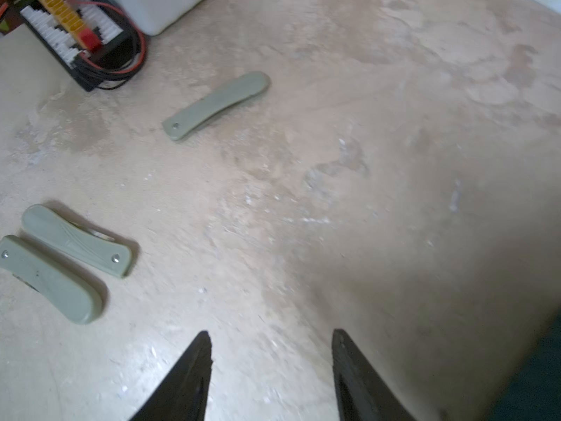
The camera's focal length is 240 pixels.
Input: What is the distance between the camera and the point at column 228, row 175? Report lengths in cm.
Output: 19.7 centimetres
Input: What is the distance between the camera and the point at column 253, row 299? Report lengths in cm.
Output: 17.1 centimetres
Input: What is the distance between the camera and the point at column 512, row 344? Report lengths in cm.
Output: 16.3 centimetres
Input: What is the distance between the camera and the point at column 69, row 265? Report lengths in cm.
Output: 17.7 centimetres
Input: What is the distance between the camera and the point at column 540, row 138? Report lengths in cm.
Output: 20.5 centimetres
